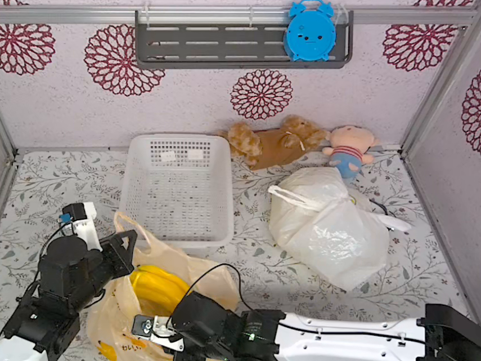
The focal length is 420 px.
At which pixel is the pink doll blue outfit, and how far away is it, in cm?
(350, 146), 115.6 cm
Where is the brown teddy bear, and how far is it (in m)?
(259, 149), 1.106 m
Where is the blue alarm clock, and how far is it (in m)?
(310, 28), 0.919 m
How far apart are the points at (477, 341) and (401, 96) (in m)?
0.85
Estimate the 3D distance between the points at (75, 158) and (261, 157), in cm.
53.9
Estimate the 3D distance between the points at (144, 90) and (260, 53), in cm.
33.4
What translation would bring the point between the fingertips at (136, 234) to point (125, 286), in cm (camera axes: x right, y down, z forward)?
-1.6, 9.3, -2.5
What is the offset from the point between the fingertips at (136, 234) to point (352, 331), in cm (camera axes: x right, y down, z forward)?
29.6, 8.5, -28.6
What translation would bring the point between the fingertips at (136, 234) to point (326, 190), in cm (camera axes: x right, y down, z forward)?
41.1, -8.2, 16.2
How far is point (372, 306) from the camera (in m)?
0.94
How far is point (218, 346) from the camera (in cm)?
58.5
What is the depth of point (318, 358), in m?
0.53
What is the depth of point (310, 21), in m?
0.91
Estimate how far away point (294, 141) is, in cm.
108.4
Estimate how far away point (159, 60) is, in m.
1.06
